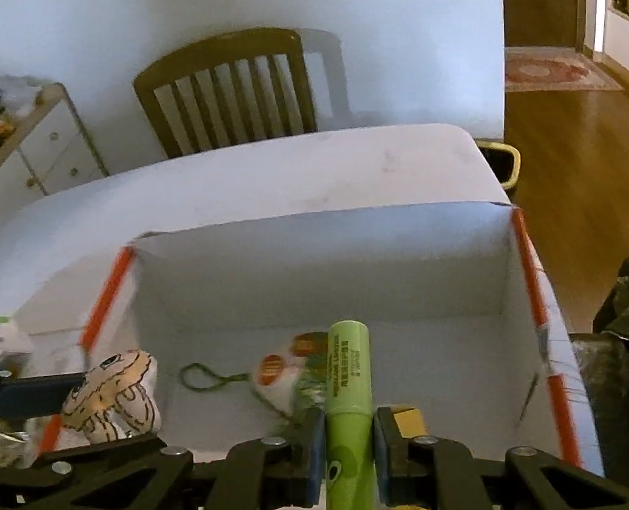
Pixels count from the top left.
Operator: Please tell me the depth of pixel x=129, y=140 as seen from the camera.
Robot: Estimated at 134 centimeters.
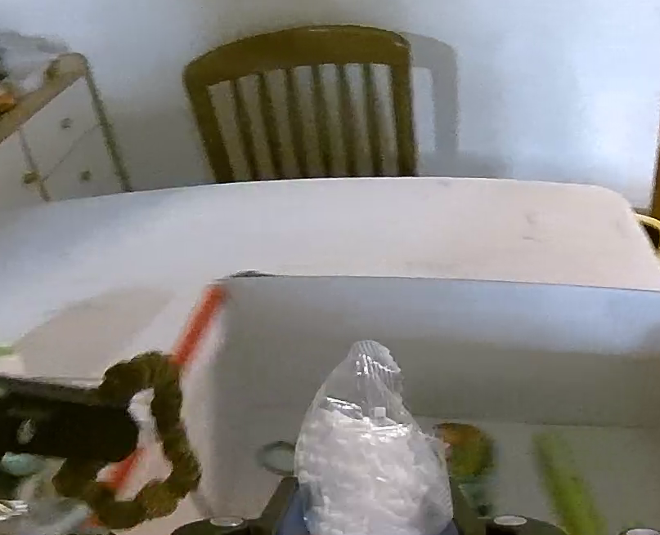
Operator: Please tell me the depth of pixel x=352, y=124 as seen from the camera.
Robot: Estimated at 123 centimeters.
